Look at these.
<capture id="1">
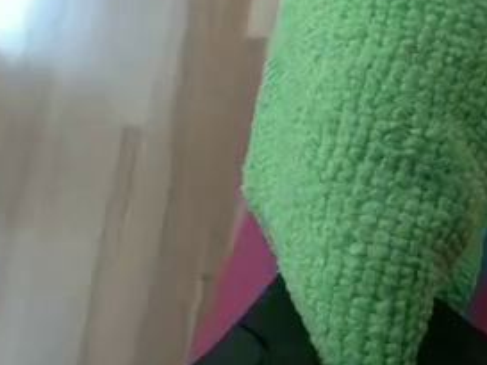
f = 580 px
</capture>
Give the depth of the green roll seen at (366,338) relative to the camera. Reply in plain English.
73 millimetres from the camera.
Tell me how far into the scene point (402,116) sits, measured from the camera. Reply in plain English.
Around 80 millimetres.
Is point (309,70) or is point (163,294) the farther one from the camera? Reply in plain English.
Farther: point (163,294)
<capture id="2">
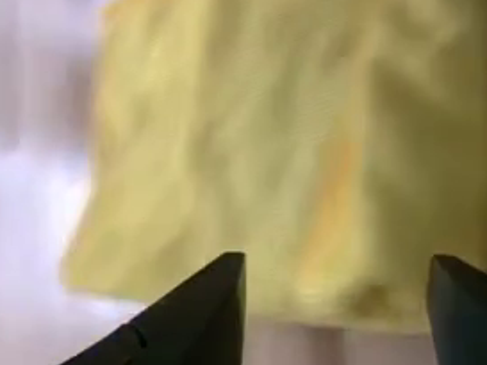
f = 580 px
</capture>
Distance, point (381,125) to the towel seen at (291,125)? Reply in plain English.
My estimate is 45 millimetres.
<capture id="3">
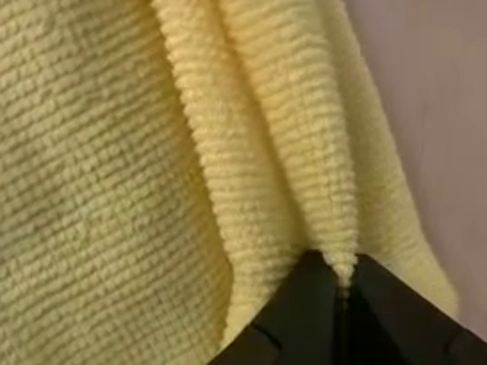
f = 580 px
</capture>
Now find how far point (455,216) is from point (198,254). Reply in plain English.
That's roughly 63 millimetres.
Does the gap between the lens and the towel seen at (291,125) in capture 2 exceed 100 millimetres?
yes
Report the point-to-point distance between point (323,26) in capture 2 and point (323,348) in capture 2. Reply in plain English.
roughly 106 millimetres
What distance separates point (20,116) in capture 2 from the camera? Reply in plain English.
The depth is 374 millimetres.
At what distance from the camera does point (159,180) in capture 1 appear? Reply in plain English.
That's 281 millimetres.
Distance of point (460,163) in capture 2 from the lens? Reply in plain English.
144 millimetres from the camera.
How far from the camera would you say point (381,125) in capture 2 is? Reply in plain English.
Its depth is about 144 millimetres.
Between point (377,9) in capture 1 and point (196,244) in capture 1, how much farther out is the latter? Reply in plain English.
Something like 184 millimetres.
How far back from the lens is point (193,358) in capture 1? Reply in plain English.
The depth is 261 millimetres.
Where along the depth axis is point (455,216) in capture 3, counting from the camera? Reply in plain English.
Point (455,216) in capture 3 sits about 129 millimetres away.
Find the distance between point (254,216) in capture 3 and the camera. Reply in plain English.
Around 96 millimetres.
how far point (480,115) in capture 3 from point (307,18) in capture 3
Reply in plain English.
The distance is about 58 millimetres.
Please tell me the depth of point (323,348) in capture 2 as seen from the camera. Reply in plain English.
192 millimetres.
